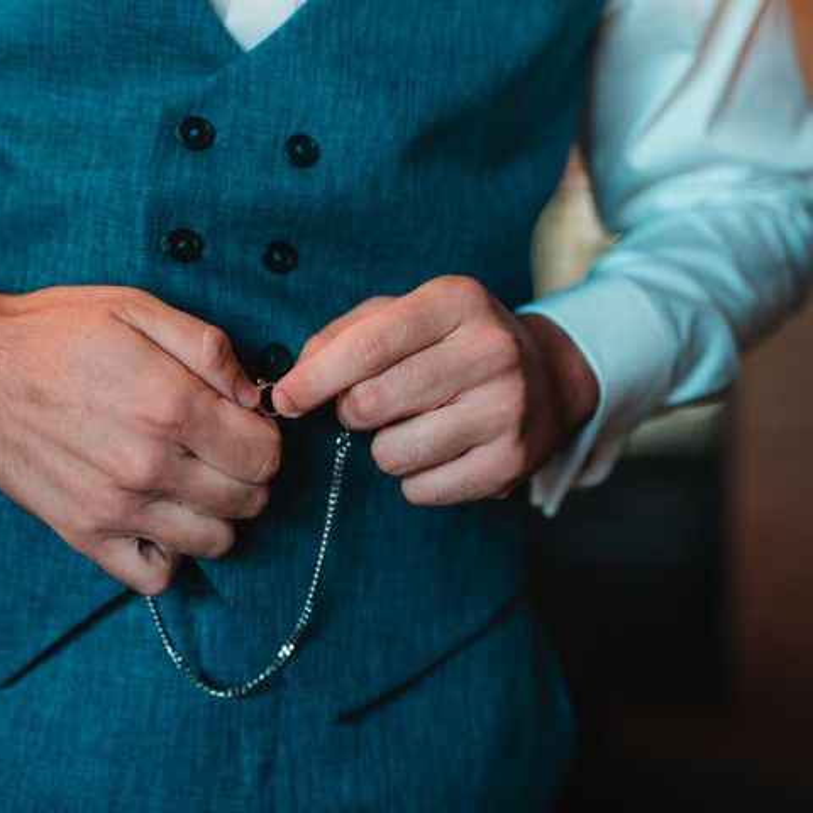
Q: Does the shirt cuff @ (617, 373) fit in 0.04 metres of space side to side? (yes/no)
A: No.
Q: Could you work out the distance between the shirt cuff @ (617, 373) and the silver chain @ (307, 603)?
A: 0.177 metres.
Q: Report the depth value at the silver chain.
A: 0.754 metres.
